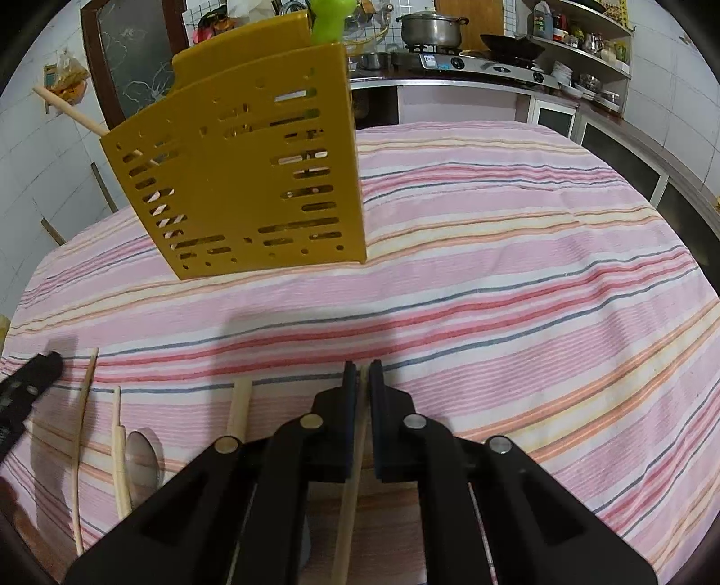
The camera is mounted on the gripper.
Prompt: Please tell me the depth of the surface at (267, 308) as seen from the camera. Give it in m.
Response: It's about 0.154 m away.

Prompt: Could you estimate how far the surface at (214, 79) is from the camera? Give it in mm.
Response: That's 84 mm.

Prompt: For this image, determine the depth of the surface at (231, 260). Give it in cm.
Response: Roughly 17.5 cm.

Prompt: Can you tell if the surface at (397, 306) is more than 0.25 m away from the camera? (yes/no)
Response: No.

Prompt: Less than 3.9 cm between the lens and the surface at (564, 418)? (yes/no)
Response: No.

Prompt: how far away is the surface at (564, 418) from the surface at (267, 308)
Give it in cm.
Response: Close to 16.9 cm.

